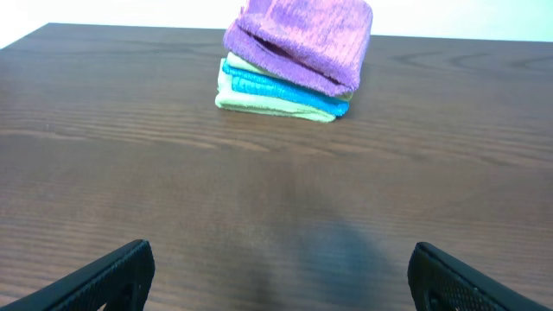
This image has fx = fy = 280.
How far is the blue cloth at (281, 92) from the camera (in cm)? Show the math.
Physical size ≈ 14.3 cm
Edge pixels: (232, 77), (344, 113)
Apparent size = √((344 − 232)² + (113 − 77)²) = 118 px
Distance from the camera = focal length × physical size ÷ apparent size = 280 × 14.3 ÷ 118 = 33.9 cm
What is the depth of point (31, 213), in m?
0.26
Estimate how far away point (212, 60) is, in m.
0.48
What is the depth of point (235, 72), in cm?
33.6
